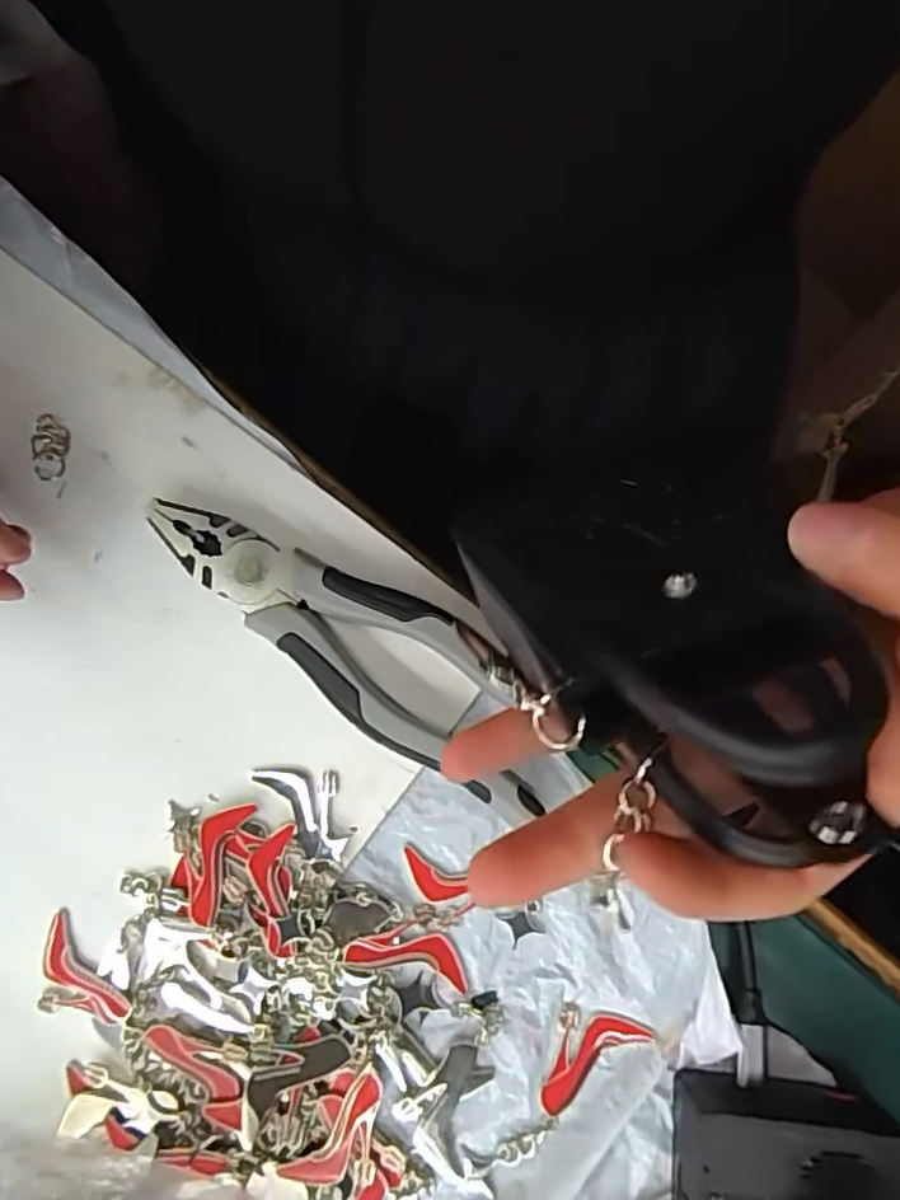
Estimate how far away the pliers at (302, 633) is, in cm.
28.5
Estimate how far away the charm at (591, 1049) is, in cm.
26.5
